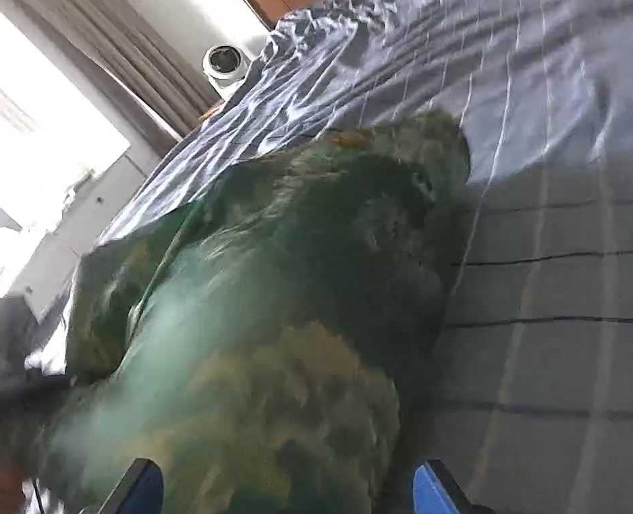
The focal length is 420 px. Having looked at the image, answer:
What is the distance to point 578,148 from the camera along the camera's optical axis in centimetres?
26.1

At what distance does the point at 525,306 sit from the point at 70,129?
8.993 feet

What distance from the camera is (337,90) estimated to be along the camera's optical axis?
0.729 m

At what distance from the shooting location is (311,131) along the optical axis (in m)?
0.604

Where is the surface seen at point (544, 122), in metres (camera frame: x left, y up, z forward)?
(-0.211, 0.137, 0.337)

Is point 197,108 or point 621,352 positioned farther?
point 197,108

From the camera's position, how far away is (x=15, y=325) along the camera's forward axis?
0.292m

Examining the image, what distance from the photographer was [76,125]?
2177mm

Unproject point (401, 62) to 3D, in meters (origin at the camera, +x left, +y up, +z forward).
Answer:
(-0.149, 0.347, 0.667)

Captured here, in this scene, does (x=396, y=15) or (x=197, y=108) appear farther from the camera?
(x=197, y=108)

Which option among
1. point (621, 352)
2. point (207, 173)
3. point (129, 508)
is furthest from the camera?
point (207, 173)

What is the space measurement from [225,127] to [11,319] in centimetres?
79.8

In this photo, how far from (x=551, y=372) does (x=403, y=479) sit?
8.3 centimetres

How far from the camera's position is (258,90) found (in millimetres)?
1147

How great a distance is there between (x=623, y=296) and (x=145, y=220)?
0.771 m

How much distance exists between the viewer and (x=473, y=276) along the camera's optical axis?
0.235m

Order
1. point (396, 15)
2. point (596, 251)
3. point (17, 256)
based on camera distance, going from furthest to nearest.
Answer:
point (17, 256), point (396, 15), point (596, 251)

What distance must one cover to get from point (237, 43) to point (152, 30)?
0.609 m

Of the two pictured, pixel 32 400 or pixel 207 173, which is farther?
pixel 207 173

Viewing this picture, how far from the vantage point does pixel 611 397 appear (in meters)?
0.134

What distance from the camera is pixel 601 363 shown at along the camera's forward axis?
0.489 ft

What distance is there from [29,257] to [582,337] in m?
2.273

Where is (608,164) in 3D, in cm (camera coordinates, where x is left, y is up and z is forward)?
(-20.1, 7.6, 23.4)
